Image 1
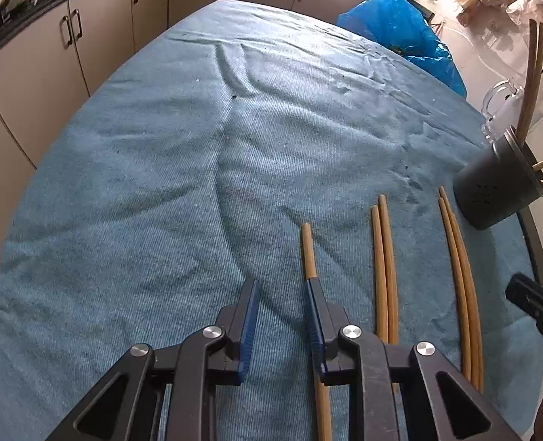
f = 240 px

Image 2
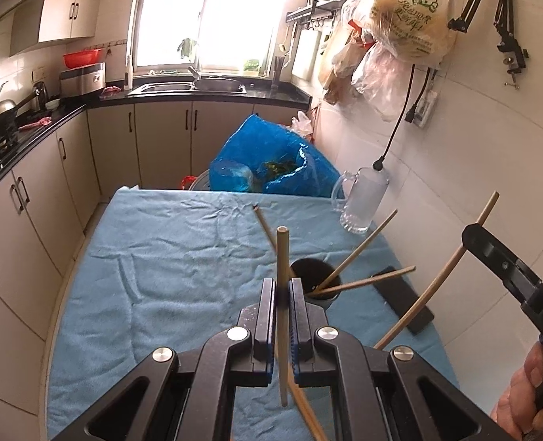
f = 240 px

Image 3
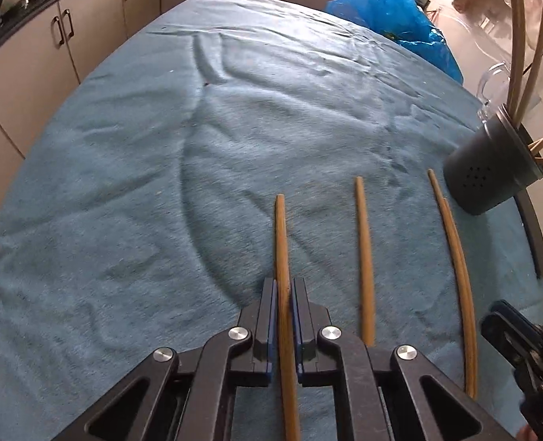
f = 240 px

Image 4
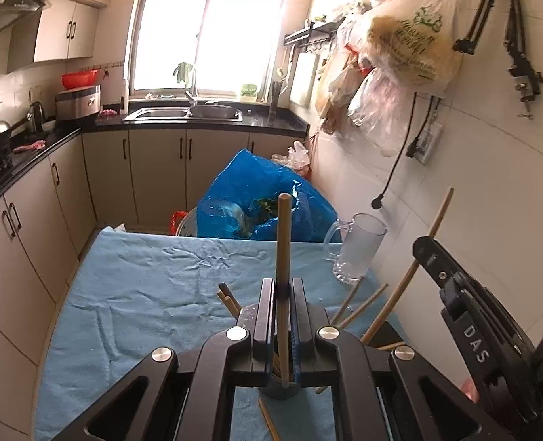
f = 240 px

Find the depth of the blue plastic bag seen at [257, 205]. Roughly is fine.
It's roughly 87 cm from the lens.
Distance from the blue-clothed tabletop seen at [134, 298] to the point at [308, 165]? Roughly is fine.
It comes to 111 cm.
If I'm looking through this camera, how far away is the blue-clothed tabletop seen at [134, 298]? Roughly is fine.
Depth: 40 cm.
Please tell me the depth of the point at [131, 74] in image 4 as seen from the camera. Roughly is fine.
146 cm, roughly.
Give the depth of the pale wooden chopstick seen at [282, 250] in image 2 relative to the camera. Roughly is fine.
The pale wooden chopstick seen at [282, 250] in image 2 sits about 13 cm away.
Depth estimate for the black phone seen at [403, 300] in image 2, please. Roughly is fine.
The depth is 43 cm.
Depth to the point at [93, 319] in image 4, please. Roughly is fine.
Depth: 33 cm.
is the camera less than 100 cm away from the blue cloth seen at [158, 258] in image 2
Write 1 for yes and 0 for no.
1
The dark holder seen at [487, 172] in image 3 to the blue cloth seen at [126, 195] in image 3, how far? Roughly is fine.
About 28 cm, straight-line.
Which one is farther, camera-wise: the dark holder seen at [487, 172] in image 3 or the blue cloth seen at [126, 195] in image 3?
I'd go with the dark holder.
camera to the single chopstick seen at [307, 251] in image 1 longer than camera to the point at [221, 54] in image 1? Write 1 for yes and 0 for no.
0
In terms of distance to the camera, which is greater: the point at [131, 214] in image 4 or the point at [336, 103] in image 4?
Looks like the point at [131, 214] in image 4.
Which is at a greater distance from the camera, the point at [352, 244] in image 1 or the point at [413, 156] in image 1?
The point at [413, 156] in image 1 is more distant.
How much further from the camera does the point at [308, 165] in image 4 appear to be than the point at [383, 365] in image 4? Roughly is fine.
The point at [308, 165] in image 4 sits 124 cm further back.
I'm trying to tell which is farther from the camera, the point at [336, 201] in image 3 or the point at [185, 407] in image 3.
The point at [336, 201] in image 3 is further away.
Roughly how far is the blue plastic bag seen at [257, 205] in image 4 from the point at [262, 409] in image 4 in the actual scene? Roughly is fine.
Just about 68 cm.
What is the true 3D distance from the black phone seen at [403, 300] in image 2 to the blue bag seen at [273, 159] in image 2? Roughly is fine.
That's roughly 67 cm.
